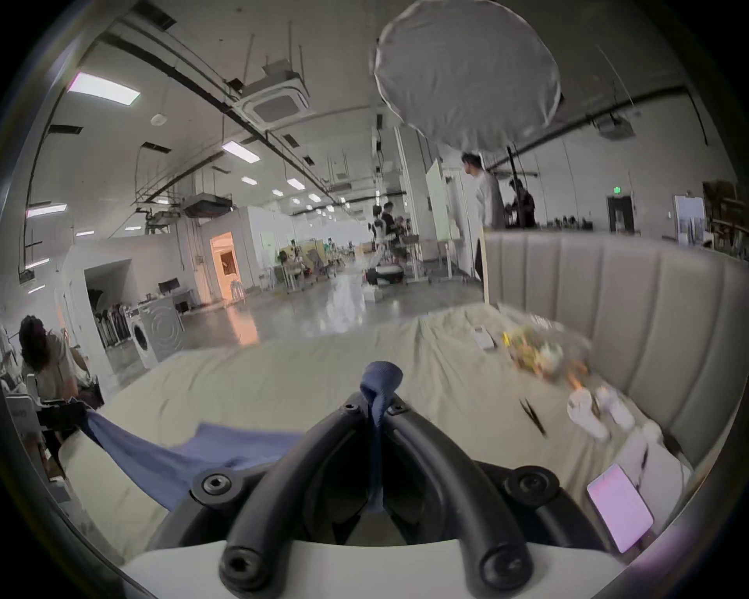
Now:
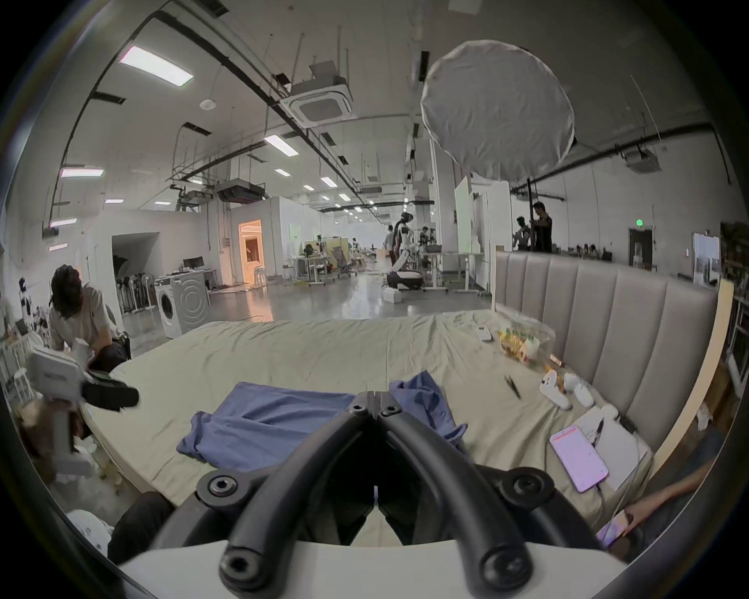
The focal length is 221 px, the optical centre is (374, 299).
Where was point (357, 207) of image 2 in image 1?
[329, 207]
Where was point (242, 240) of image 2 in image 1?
[215, 255]
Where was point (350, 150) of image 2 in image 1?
[315, 149]
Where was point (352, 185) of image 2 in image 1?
[321, 184]
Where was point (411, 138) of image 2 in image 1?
[375, 129]
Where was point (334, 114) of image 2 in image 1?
[291, 111]
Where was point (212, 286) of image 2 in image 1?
[191, 306]
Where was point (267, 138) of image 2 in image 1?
[225, 146]
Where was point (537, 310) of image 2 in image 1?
[548, 299]
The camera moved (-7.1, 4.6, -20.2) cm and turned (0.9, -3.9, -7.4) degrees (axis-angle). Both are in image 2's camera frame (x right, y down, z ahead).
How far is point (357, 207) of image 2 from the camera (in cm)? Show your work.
Same point in image 1: (329, 207)
Lens distortion: small
Without the rotation = (329, 207) rotated by (-0.9, 3.9, 7.4) degrees = (356, 208)
Shift in x = 356 - 357 = -1 px, too small to triangulate
Depth by eye: about 757.8 cm
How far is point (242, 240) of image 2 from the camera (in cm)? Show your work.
Same point in image 1: (215, 255)
Lens distortion: too large to triangulate
Depth by eye: about 681.9 cm
